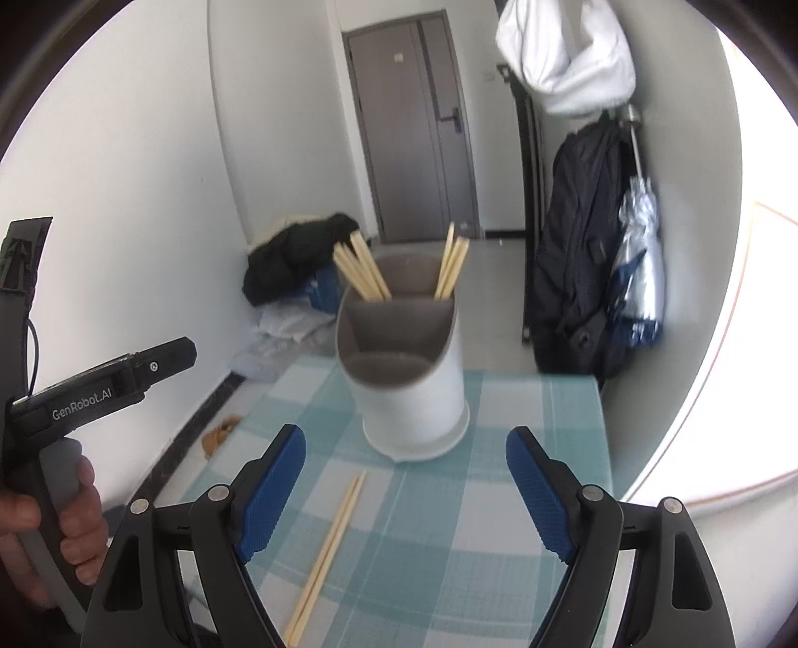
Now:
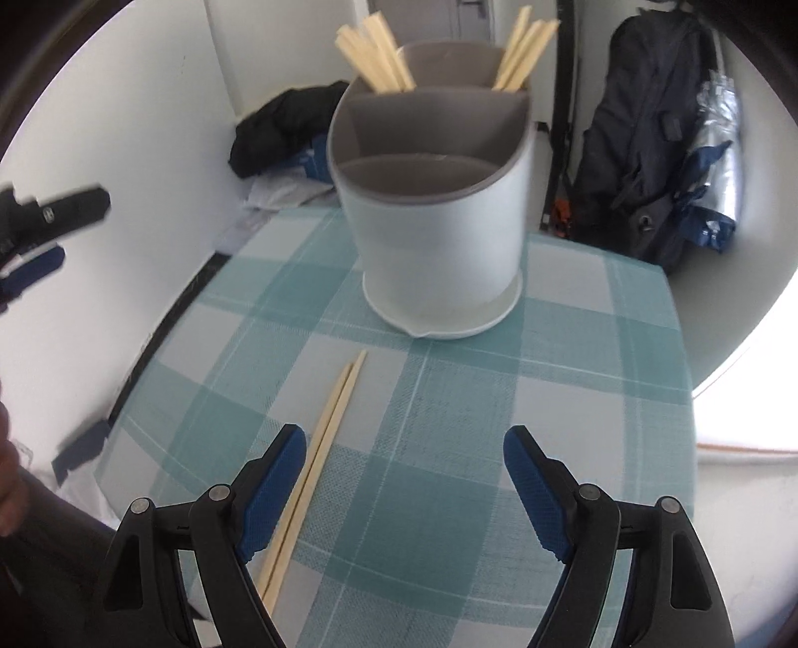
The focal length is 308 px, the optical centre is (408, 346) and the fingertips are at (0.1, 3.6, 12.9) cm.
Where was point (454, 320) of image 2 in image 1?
[422, 449]
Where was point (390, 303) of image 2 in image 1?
[380, 440]
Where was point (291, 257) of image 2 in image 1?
[310, 401]
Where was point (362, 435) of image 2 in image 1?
[365, 522]
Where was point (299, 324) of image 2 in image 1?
[320, 452]
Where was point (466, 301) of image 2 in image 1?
[427, 437]
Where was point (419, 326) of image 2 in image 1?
[400, 454]
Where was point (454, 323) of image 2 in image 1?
[422, 451]
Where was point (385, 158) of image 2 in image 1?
[372, 356]
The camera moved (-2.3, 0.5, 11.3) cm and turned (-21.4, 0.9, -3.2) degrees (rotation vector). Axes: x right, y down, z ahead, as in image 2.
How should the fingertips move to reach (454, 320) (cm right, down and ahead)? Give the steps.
Same point in image 1: (422, 449)
Lens distortion: small
Without the rotation = (422, 449) rotated by (21.4, -0.9, 3.2) degrees = (414, 331)
Parallax in x = 414 - 454 = -40 px
Pixels from centre = 414 - 408 = 6 px
Depth = (focal length × move right - pixels from centre × move ahead) / parallax = (308 × (-2.3) - 6 × 11.3) / (-40) = (-708.4 - 67.8) / (-40) = -776.2 / (-40) = 19.4 cm
Right of the camera = (x - centre x) × depth / focal length = (454 - 408) × 19.4 / 308 = 2.9 cm
Down from the camera = (y - centre y) × depth / focal length = (320 - 346) × 19.4 / 308 = -1.6 cm
From the fingertips = (right, down, depth) - fingertips = (2.9, -1.6, 19.4) - (0.1, 3.6, 12.9) = (2.8, -5.2, 6.5) cm
Between the fingers? no
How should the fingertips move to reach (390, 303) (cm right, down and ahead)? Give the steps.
Same point in image 1: (380, 440)
Lens distortion: too large to triangulate
Depth by eye ≈ 19.1 cm
Right of the camera = (x - centre x) × depth / focal length = (390 - 408) × 19.1 / 308 = -1.1 cm
Down from the camera = (y - centre y) × depth / focal length = (303 - 346) × 19.1 / 308 = -2.7 cm
From the fingertips = (right, down, depth) - fingertips = (-1.1, -2.7, 19.1) - (0.1, 3.6, 12.9) = (-1.2, -6.3, 6.2) cm
Between the fingers? no
